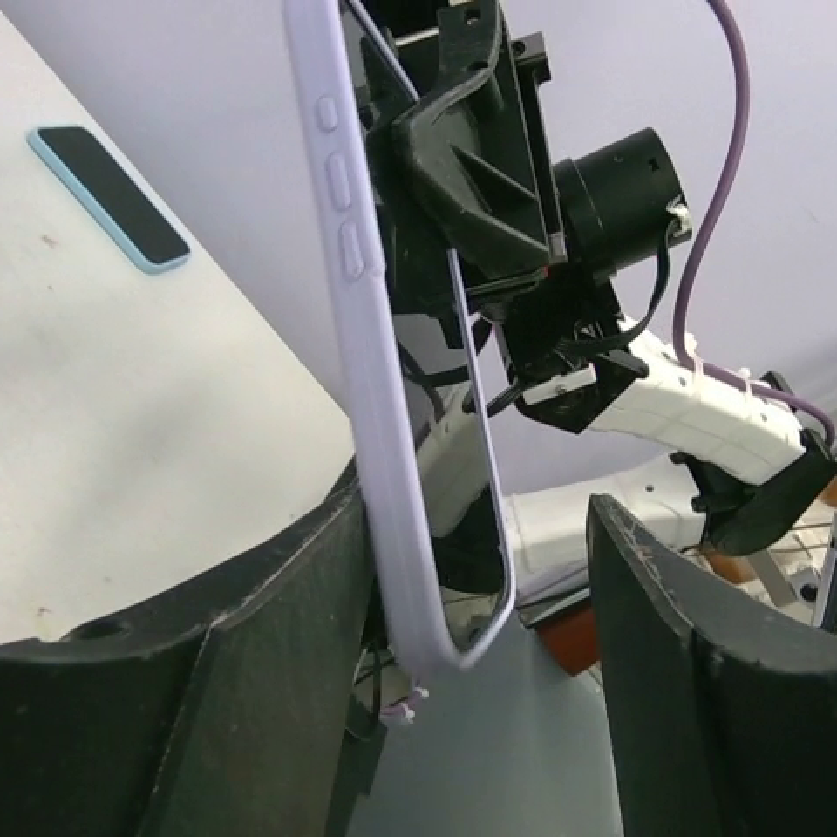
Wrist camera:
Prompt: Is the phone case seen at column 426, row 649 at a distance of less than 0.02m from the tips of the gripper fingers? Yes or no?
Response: No.

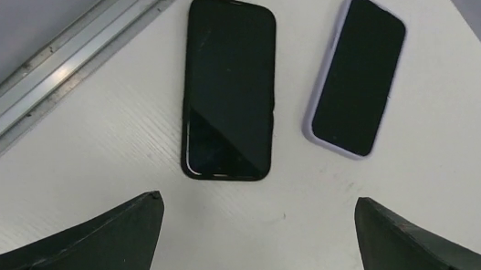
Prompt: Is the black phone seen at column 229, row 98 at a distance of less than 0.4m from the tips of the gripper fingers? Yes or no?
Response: Yes.

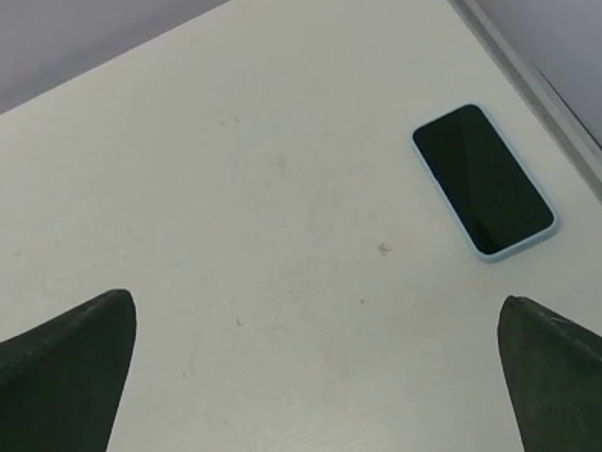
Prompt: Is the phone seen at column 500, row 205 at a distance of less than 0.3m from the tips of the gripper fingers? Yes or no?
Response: No.

